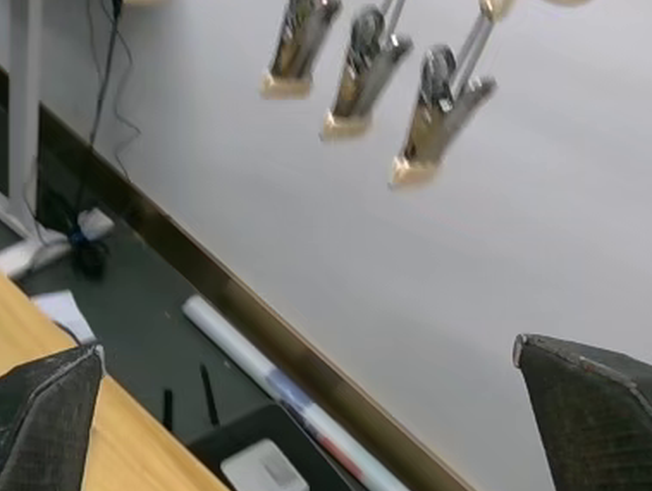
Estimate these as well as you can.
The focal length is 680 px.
Is the point at (339, 359) less than 180 cm away from where the picture was taken?
Yes
Which has more distance from the camera: the point at (369, 435) or the point at (369, 49)?
The point at (369, 435)
The point at (547, 362) nearer to the lens than the point at (272, 328)?
Yes
Which object lies further away from the lens, the point at (28, 195) or the point at (620, 391)?
The point at (28, 195)
Could you work out the distance between the point at (547, 362) and the point at (272, 328) (cm)?
111.9 cm
I'm wondering how far the point at (339, 359) is from the point at (369, 49). I need it in cm.
94.5 cm
